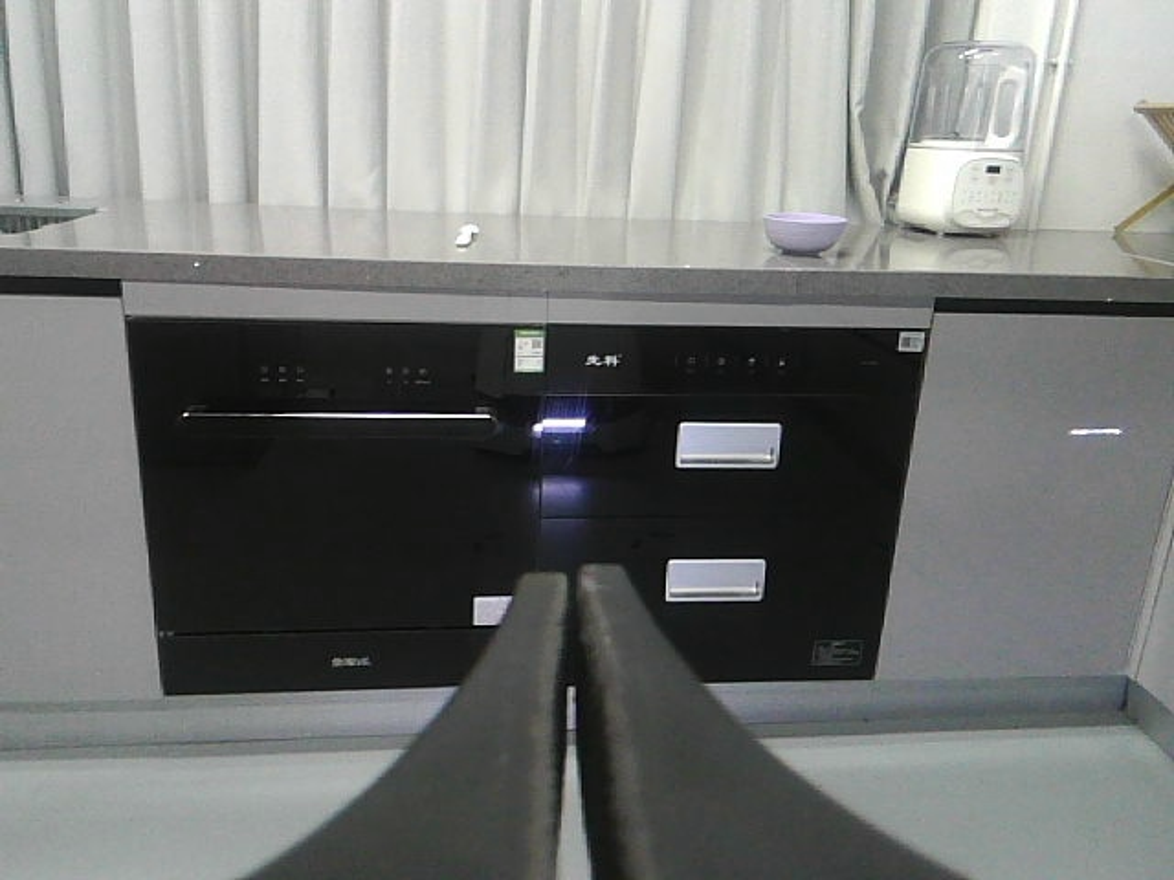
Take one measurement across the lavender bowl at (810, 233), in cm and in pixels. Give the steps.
Physical span ≈ 11.1 cm
Edges: (767, 233), (841, 233)
Span in pixels = 841 - 767 = 74 px
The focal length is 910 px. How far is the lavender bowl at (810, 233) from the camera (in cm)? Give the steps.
Distance from the camera = focal length × physical span / span in pixels = 910 × 11.1 / 74 = 136.5 cm
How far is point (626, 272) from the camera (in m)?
1.31
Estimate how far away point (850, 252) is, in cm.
152.7
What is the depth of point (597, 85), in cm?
181.6
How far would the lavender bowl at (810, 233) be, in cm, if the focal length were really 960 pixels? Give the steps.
Distance from the camera = focal length × physical span / span in pixels = 960 × 11.1 / 74 = 144.0 cm
